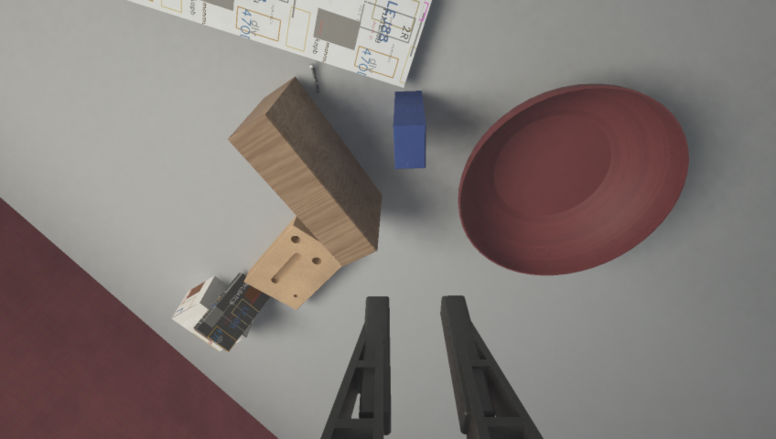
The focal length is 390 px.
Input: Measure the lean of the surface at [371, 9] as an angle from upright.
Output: 90 degrees
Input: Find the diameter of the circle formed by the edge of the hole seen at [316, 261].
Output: 1 cm
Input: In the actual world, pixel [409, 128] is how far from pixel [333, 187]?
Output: 7 cm
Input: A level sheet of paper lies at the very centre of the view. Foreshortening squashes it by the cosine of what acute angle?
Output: 35 degrees
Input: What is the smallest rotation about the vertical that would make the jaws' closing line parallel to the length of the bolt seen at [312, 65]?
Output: 84 degrees
